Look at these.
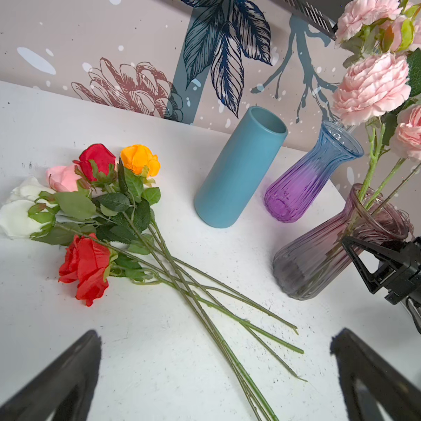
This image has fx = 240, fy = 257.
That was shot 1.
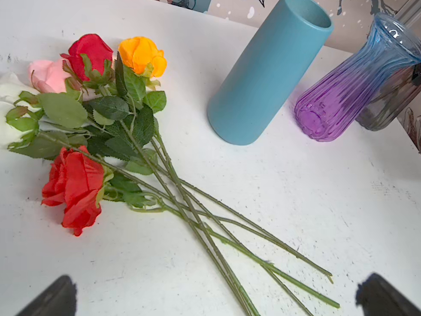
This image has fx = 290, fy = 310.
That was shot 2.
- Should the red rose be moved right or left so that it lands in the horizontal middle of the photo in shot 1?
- right
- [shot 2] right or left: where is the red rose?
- left
